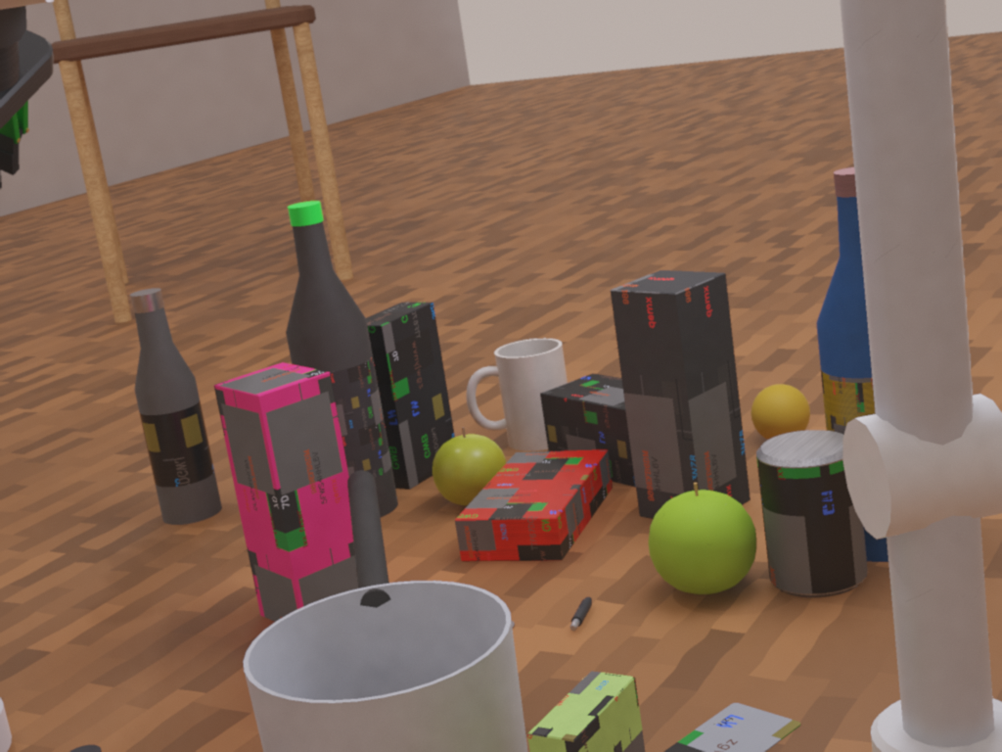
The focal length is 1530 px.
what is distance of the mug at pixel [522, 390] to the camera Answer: 1.565 m
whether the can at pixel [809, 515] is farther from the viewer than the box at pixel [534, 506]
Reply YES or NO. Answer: NO
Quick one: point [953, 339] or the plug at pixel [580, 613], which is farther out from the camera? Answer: the plug at pixel [580, 613]
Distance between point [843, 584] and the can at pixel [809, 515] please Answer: 0.062 m
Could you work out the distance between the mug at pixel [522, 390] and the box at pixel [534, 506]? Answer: 0.273 m
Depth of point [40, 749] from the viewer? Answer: 1.094 m
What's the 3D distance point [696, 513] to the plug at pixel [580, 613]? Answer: 0.116 m
